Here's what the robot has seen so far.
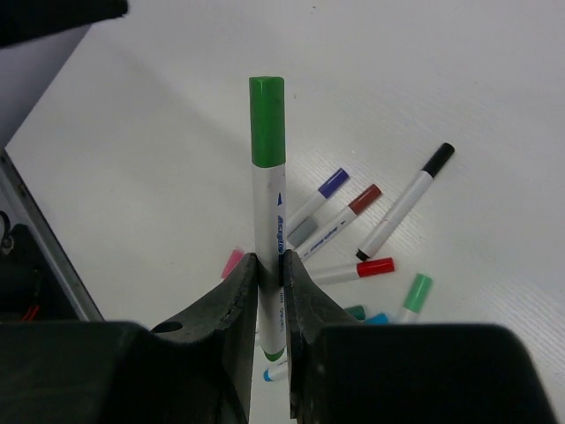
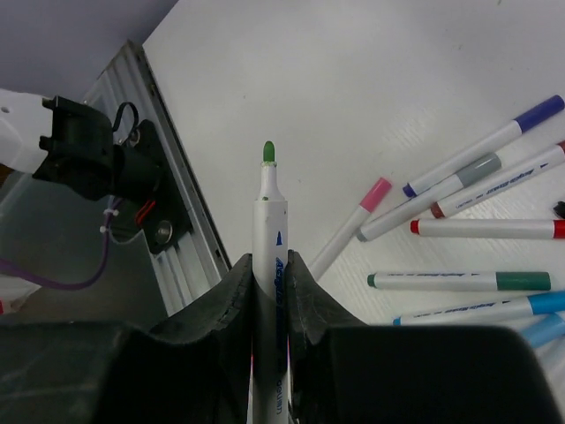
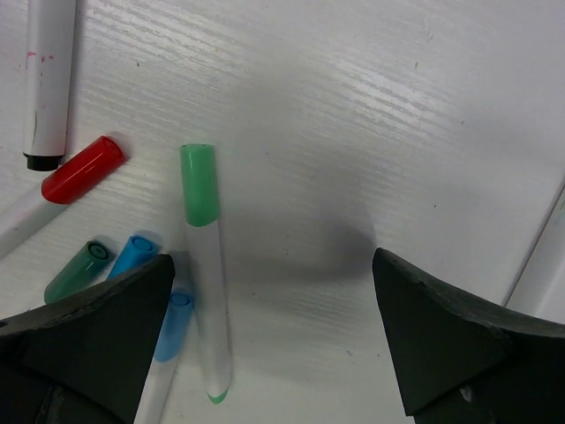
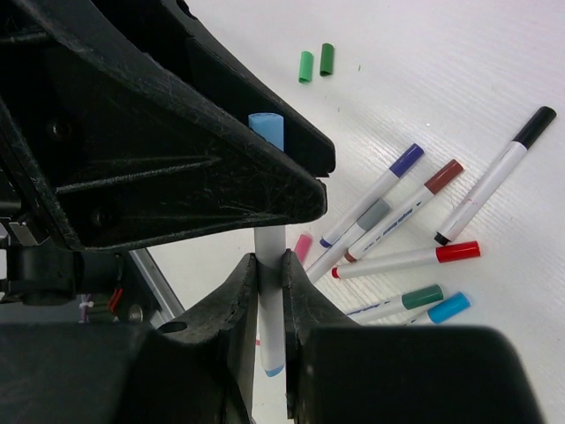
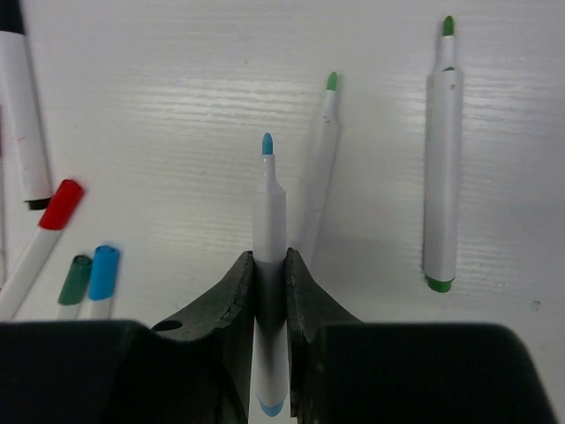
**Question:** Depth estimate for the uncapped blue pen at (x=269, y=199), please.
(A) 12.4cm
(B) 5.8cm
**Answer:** A

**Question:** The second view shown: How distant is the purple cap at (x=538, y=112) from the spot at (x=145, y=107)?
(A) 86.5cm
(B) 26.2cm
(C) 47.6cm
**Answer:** C

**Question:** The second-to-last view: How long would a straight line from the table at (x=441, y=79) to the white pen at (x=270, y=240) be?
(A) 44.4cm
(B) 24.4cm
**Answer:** B

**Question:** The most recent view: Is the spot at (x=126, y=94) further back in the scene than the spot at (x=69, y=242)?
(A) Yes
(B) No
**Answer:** B

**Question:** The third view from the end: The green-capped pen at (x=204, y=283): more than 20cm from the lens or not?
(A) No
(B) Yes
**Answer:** A

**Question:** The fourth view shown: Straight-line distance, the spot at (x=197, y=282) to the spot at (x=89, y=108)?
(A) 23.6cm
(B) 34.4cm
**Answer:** B

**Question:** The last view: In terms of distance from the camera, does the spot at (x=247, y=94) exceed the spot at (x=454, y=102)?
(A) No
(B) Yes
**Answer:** B

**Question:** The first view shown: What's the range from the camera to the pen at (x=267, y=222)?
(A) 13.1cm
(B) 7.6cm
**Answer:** A

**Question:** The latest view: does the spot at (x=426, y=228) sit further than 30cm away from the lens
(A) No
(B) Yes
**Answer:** A

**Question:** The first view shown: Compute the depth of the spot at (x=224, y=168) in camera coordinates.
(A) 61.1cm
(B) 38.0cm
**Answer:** B

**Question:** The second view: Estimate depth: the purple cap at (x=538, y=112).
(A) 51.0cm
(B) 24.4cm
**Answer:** B

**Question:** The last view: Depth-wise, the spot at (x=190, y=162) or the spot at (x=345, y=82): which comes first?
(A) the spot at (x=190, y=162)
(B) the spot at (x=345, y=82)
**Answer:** B

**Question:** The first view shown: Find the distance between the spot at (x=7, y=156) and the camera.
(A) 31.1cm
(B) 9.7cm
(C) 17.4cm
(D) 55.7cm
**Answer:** D

